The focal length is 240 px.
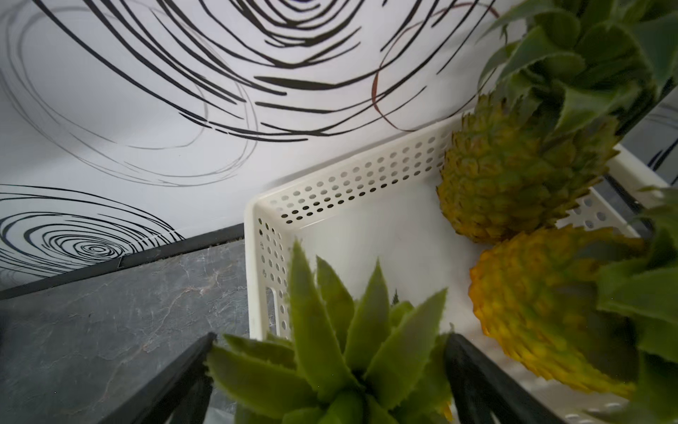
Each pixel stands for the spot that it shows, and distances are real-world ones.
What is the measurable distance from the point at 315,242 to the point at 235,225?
0.528 ft

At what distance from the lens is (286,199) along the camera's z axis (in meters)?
0.280

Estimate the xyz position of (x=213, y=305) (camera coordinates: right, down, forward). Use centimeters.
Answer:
(-15.9, 11.9, 31.7)

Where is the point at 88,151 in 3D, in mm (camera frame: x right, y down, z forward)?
(-258, -58, 250)

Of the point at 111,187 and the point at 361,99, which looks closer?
the point at 361,99

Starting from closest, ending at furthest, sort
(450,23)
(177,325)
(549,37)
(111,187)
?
(549,37) → (450,23) → (111,187) → (177,325)

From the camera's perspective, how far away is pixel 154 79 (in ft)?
0.657

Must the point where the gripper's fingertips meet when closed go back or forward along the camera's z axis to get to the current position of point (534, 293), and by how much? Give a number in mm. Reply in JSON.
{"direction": "forward", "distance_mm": 48}

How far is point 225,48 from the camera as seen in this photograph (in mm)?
188

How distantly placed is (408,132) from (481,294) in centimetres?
17.8

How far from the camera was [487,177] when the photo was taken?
17.9 centimetres

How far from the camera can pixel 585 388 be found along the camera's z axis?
135 mm

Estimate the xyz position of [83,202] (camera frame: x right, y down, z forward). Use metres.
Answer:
(-0.328, -0.010, 0.311)

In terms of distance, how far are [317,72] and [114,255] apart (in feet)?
1.558

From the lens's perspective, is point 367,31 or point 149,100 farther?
point 149,100

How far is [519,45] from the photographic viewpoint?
11.9cm

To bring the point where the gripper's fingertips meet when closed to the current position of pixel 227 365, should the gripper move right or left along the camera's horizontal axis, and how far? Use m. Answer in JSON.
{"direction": "left", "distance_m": 0.034}

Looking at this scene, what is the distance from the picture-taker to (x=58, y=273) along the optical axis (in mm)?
445

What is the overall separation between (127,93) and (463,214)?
31.8 cm

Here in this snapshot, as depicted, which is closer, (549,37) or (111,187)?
(549,37)

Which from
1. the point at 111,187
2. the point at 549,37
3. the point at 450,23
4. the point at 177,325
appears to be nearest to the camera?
the point at 549,37

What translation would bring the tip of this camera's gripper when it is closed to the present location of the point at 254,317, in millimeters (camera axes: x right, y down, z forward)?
(-69, 37, 115)

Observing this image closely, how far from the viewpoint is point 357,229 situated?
0.303 meters

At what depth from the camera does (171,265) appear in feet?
1.196

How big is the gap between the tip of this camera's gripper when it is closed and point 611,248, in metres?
0.143

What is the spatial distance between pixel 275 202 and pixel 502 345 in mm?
246

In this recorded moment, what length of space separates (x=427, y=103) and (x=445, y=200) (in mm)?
98
